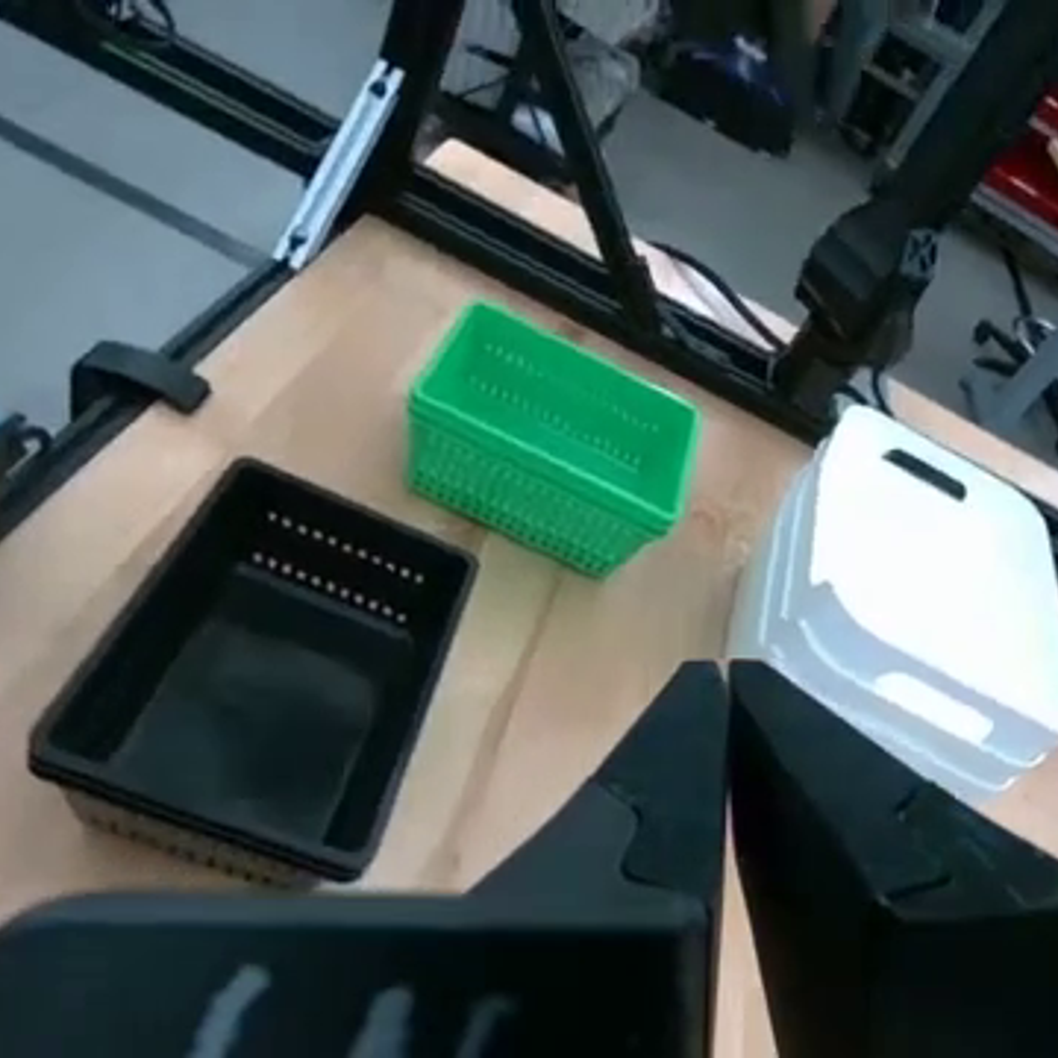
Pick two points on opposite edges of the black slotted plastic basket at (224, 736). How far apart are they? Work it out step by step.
Real size: about 15.4 cm
Edges: (179, 852), (323, 492)
Apparent size = sqrt((323 - 179)^2 + (852 - 492)^2) = 388 px
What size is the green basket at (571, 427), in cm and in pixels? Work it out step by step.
Real size: about 15.1 cm
Edges: (417, 379), (680, 511)
Apparent size = sqrt((680 - 417)^2 + (511 - 379)^2) = 294 px
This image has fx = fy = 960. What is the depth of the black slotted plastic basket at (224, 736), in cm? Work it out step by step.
Distance = focal length * real size / apparent size = 960 * 15.4 / 388 = 38.1 cm
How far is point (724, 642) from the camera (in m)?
0.544
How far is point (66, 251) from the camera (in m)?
1.709
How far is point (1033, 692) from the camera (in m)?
0.416
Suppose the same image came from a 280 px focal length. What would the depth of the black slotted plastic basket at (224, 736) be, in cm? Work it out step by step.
Distance = focal length * real size / apparent size = 280 * 15.4 / 388 = 11.1 cm
